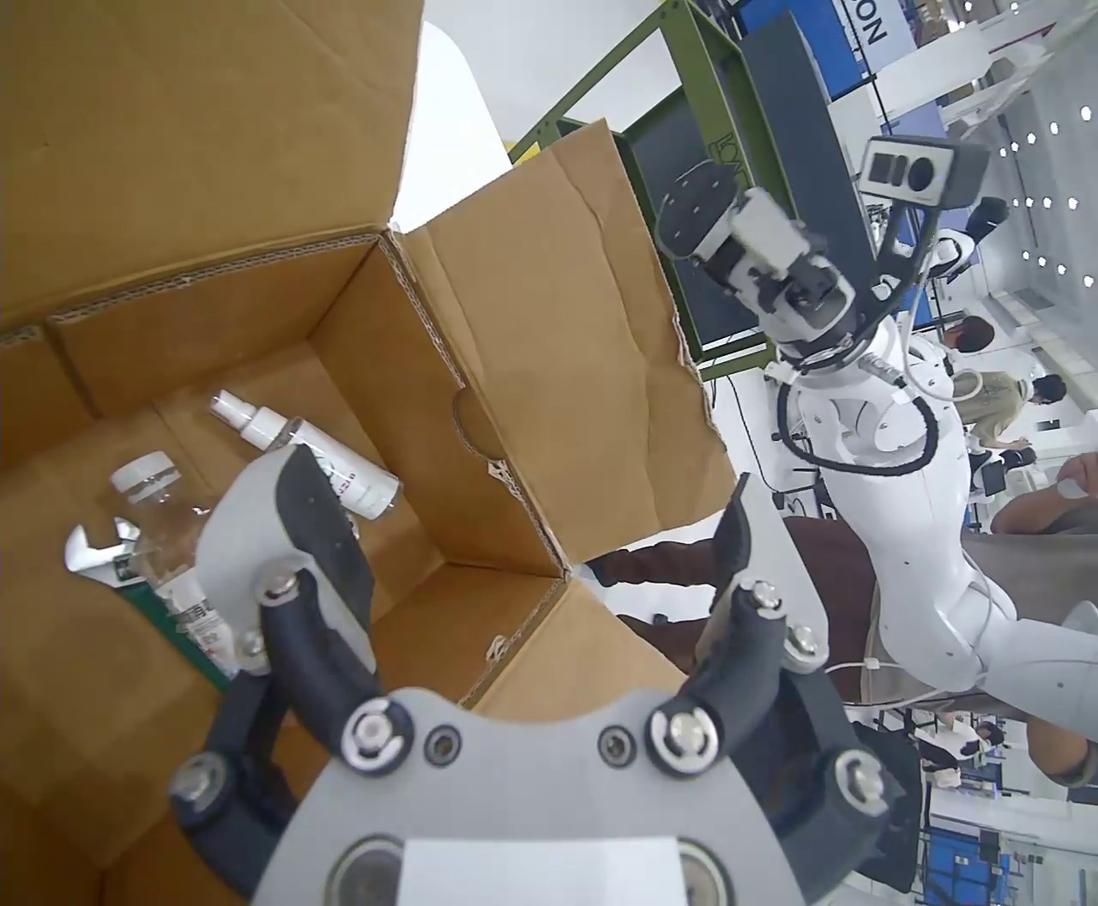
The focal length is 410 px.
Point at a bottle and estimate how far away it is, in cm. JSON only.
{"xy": [364, 486], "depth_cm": 31.1}
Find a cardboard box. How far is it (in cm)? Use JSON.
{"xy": [203, 161], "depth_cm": 13.1}
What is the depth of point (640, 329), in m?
0.227
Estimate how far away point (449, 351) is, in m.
0.241
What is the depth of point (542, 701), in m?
0.214
